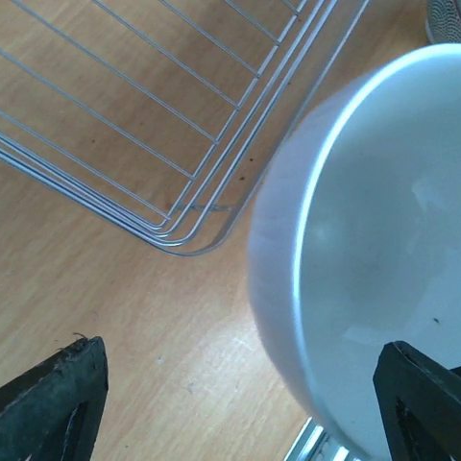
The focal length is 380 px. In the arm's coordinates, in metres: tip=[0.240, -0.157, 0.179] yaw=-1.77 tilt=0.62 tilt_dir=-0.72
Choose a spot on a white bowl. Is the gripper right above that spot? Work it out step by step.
White bowl: pixel (400, 226)
Where the gripper would land: (158, 294)
Gap right in the image ≈ 0.082 m
Gap up in the image ≈ 0.040 m
Image right, in the arm's axes = (cos(yaw), sin(yaw)) = (cos(-1.77), sin(-1.77)) = (-0.198, -0.980)
Image up, in the arm's axes = (-sin(yaw), cos(yaw)) = (0.980, -0.198)
Move = gap right × image right + gap up × image up = 0.082 × (-0.198, -0.980) + 0.040 × (0.980, -0.198) = (0.023, -0.088) m
New position = tip + move = (0.240, -0.157) + (0.023, -0.088) = (0.263, -0.245) m
Distance to move = √(0.023² + (-0.088)²) = 0.091 m
Lined up (within 0.02 m)? 0.091 ≥ 0.02, so no
